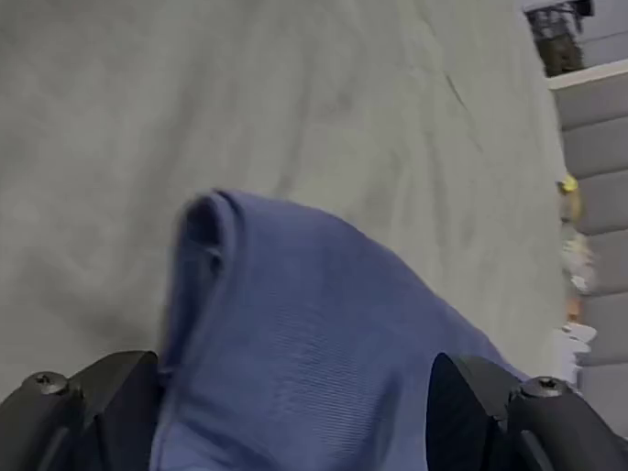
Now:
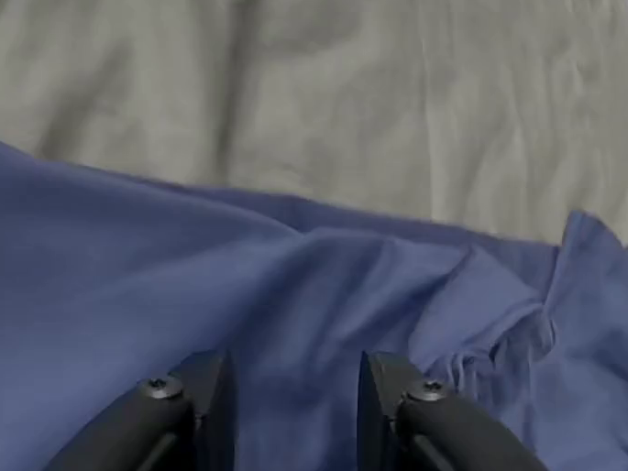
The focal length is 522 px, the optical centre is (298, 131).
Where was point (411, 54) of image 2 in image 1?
[479, 254]
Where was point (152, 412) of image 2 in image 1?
on the gripper
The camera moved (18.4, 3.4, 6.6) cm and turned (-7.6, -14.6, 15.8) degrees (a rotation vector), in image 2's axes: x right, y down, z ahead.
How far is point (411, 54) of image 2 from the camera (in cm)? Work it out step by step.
Same point in image 1: (479, 254)
Lens distortion: too large to triangulate
Depth by eye ≈ 27.0 cm
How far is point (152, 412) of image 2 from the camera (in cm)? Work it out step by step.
Same point in image 1: it moves with the camera, so can't triangulate
Depth by eye ≈ 8.1 cm
